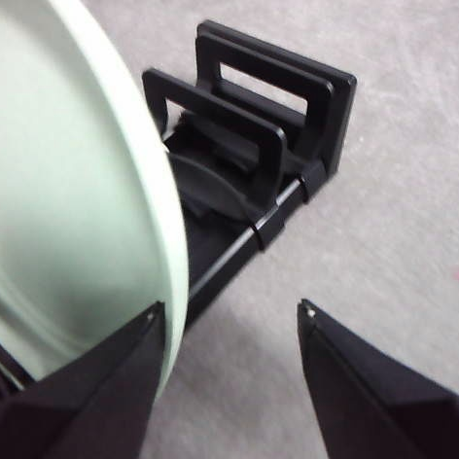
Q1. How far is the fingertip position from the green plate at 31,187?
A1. Around 10.3 cm

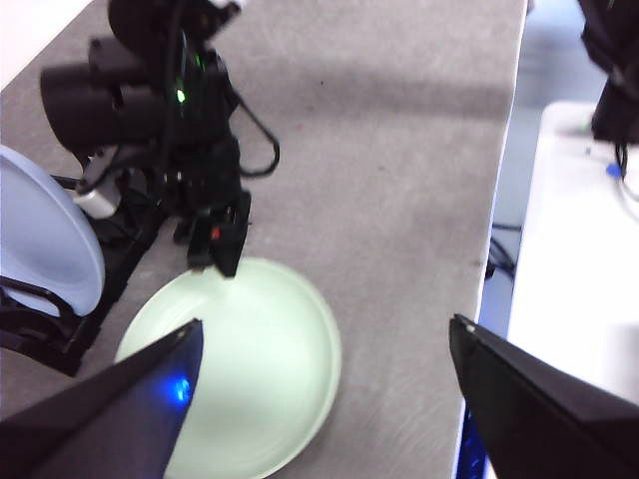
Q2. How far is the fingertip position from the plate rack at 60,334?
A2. Around 42.2 cm

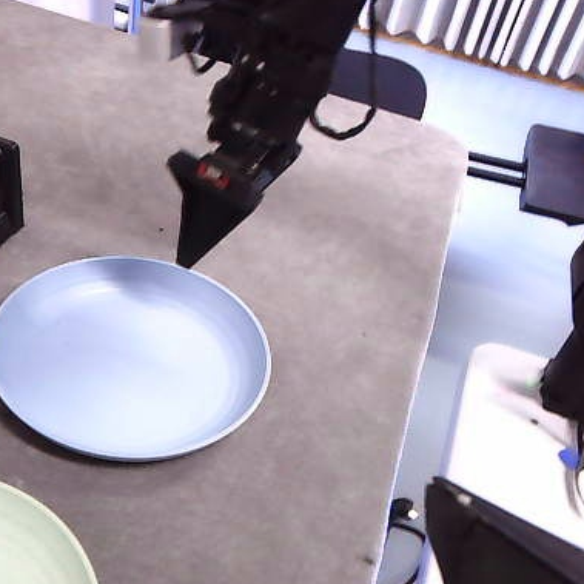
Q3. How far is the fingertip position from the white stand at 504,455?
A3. Around 43.3 cm

